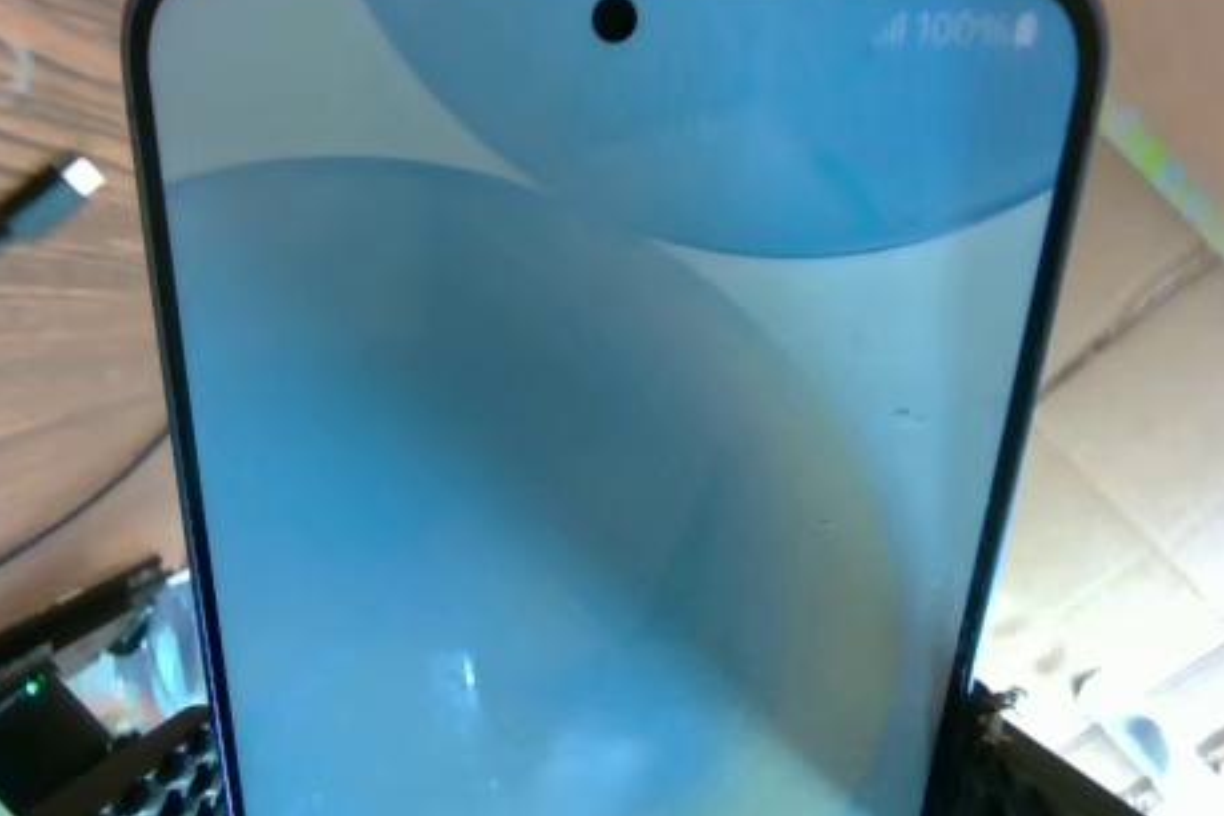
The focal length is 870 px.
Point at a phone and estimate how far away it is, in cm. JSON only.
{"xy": [609, 228], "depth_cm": 7.2}
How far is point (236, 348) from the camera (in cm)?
7.6
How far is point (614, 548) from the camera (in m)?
0.08
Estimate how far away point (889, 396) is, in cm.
7.6
